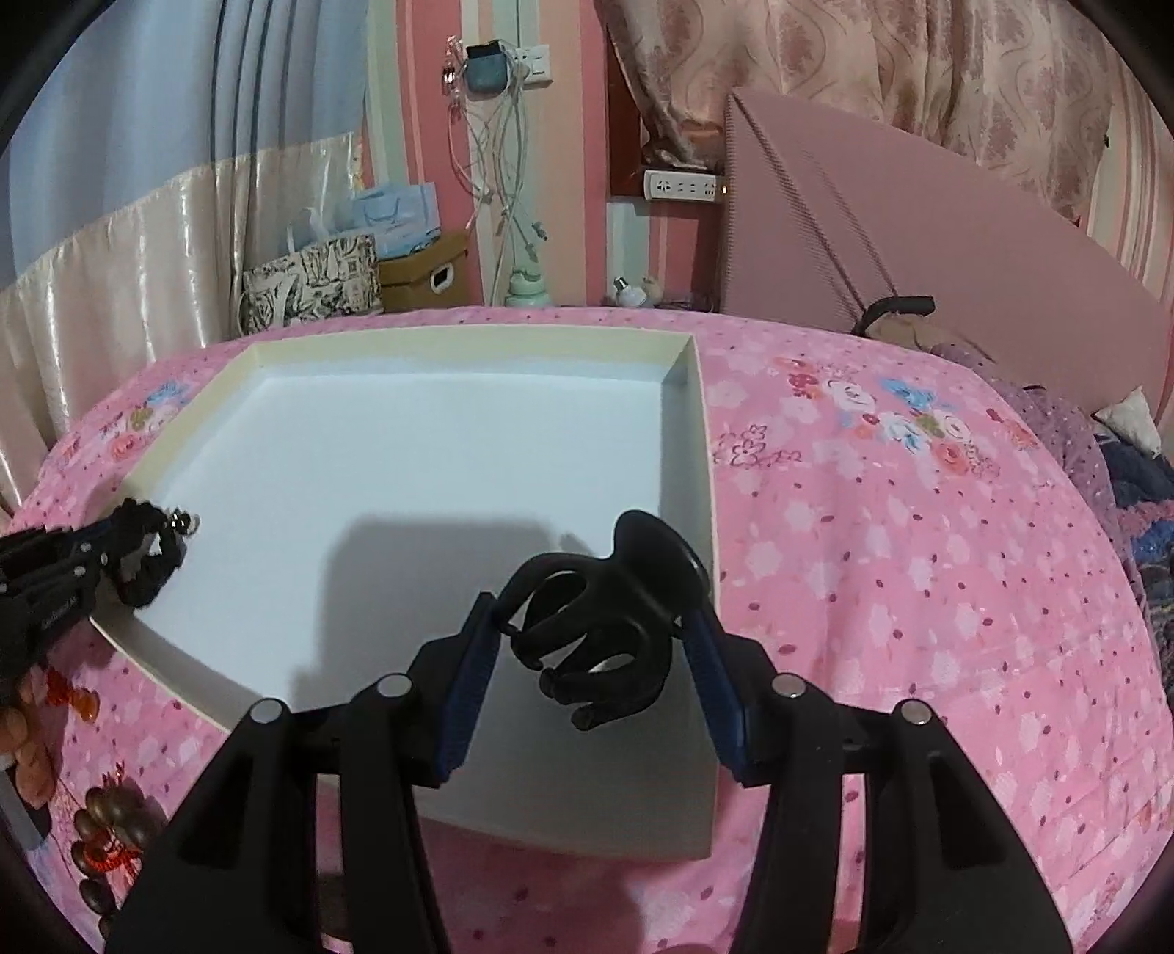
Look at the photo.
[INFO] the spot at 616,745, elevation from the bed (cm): 0
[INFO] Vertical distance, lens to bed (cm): 14
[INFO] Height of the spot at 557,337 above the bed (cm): 2
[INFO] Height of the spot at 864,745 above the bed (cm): 6
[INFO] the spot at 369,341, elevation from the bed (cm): 3
